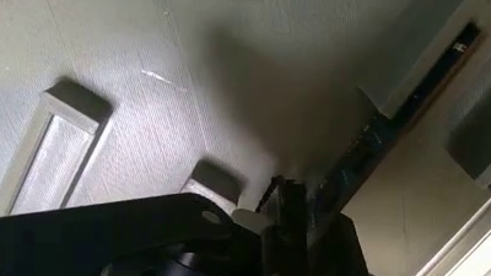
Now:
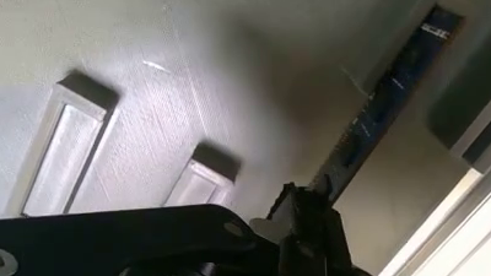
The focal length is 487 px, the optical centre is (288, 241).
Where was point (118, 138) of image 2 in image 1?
[111, 152]
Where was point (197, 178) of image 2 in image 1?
hidden
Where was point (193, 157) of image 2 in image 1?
[192, 176]
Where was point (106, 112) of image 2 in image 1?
[98, 124]
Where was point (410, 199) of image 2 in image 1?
[425, 223]
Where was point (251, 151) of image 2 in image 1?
[255, 171]
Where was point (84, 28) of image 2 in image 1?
[76, 32]
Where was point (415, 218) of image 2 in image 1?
[429, 247]
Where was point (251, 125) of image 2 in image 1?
[256, 143]
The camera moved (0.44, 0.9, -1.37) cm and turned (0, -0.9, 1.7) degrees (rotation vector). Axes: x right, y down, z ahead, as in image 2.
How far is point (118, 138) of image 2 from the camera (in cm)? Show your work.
Same point in image 1: (111, 152)
Lens distortion: small
With the camera's turn undone = (111, 152) rotated by (0, 0.9, -1.7) degrees = (117, 158)
Shift in y = 158 - 138 = 20 px
Pixels from centre = 158 - 241 = -83 px
Depth = (focal length * move down - pixels from centre * move ahead) / shift = (487 * 0.9 - (-83) * (-1.37)) / 20 = (438.3 - 113.71) / 20 = 324.59 / 20 = 16.2 cm
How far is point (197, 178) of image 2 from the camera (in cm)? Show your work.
Same point in image 1: hidden, so can't triangulate
Estimated depth ≈ 16.9 cm
